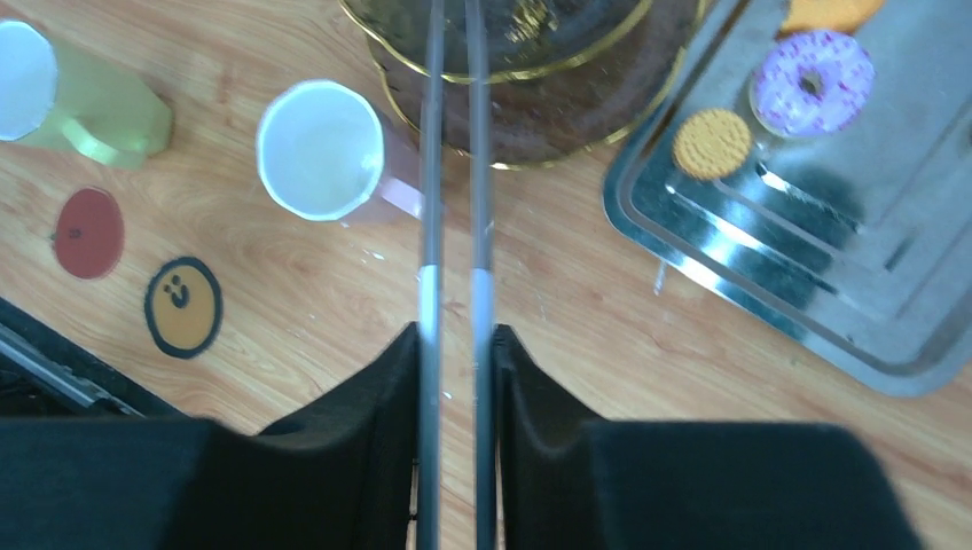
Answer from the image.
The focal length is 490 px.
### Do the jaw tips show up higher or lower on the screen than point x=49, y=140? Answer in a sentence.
In the picture, the jaw tips appear lower than point x=49, y=140.

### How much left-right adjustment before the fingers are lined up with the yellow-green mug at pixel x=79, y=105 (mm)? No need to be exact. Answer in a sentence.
In the left-right direction, the yellow-green mug at pixel x=79, y=105 is displaced from the claw by 282 mm left.

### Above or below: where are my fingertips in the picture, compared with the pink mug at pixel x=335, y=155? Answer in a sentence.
The fingertips appear below the pink mug at pixel x=335, y=155 in the picture.

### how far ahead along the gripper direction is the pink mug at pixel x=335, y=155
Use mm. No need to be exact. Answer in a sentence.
Measured along the approach axis, the fingertips are short of the pink mug at pixel x=335, y=155 by 200 mm.

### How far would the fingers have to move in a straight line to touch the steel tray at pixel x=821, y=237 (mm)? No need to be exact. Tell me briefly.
Distance from the fingertips to the steel tray: 309 mm.

